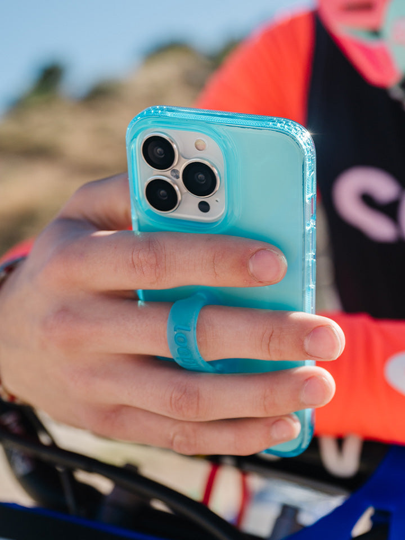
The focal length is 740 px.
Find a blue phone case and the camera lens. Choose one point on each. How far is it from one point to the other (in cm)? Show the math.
Blue phone case: pixel (239, 210), depth ~ 30.3 cm
Camera lens: pixel (199, 179), depth ~ 31.0 cm
Offset in the image plane ~ 2.1 cm
Depth offset = 31.0 - 30.3 = 0.7 cm
Straight-line distance = sqrt(offset in the image plane**2 + depth offset**2) = sqrt(2.1**2 + 0.7**2) = 2.2 cm
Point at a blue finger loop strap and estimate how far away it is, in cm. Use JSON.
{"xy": [187, 332], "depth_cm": 29.7}
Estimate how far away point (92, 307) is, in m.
0.32
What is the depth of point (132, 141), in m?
0.31
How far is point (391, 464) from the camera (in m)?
0.33
